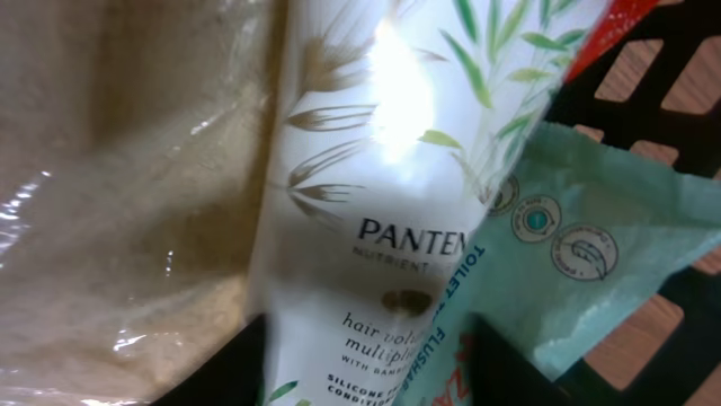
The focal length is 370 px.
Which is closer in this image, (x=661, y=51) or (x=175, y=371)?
(x=661, y=51)

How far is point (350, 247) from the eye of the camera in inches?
3.05

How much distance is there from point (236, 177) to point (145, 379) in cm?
9.0

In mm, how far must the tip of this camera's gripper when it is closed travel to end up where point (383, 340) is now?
14

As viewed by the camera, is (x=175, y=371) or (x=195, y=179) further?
(x=175, y=371)

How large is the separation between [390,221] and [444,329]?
0.04 meters

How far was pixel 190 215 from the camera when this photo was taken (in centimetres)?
12.7

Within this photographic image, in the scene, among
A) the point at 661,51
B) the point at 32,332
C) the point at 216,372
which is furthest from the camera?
the point at 32,332

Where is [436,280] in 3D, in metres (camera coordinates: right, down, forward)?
(0.017, 0.017, 0.081)

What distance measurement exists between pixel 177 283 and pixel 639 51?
0.569 ft

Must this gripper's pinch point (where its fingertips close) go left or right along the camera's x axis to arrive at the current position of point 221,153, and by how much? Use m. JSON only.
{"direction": "left", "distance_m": 0.046}

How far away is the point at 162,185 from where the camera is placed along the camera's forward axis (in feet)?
0.40

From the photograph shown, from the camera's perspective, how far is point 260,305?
89 millimetres

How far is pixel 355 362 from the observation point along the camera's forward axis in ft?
0.28

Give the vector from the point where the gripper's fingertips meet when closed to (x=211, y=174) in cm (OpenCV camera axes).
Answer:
(-5.0, -4.4, 2.8)

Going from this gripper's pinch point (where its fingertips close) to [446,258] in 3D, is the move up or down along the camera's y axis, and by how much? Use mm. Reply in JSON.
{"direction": "up", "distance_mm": 22}

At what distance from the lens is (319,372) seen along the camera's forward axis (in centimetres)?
8.5

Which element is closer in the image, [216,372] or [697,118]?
[216,372]

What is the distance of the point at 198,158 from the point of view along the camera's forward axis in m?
0.12

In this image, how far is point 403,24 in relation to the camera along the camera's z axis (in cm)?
6.6

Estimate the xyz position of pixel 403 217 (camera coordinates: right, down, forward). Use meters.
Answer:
(0.009, 0.003, 0.076)

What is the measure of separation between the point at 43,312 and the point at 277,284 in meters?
0.10

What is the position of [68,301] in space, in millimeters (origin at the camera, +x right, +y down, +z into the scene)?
(-103, 34, 127)

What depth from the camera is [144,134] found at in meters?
0.12

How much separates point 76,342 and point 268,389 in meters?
0.10

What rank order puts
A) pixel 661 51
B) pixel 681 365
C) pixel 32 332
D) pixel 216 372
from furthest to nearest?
pixel 32 332
pixel 661 51
pixel 681 365
pixel 216 372

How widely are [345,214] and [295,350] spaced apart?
0.03 meters
